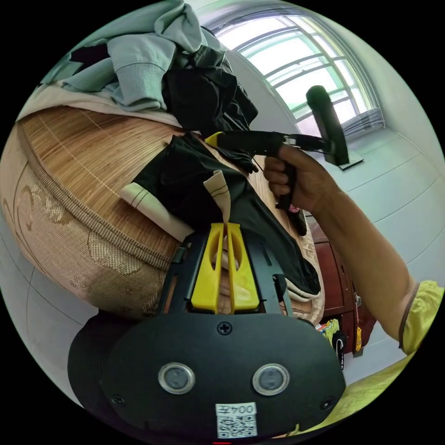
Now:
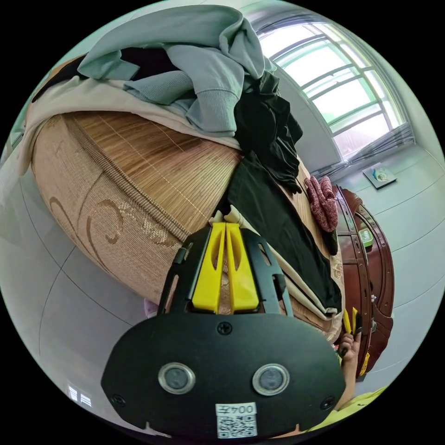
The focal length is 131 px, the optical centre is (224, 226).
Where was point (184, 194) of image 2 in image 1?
[88, 168]
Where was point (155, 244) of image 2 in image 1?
[54, 223]
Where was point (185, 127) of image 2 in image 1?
[109, 107]
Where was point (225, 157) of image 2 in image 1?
[154, 132]
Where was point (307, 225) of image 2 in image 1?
[269, 206]
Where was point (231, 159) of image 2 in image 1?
[163, 134]
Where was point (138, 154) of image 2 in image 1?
[56, 139]
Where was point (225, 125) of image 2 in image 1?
[141, 93]
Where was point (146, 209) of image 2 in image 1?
[49, 188]
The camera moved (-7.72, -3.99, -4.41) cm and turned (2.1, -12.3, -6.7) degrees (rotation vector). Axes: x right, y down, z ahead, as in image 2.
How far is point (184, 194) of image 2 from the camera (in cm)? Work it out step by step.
Same point in image 1: (88, 168)
Lens distortion: too large to triangulate
Estimated depth ≈ 17.7 cm
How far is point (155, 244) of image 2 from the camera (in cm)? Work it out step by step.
Same point in image 1: (54, 223)
Lens distortion: too large to triangulate
Estimated depth ≈ 14.0 cm
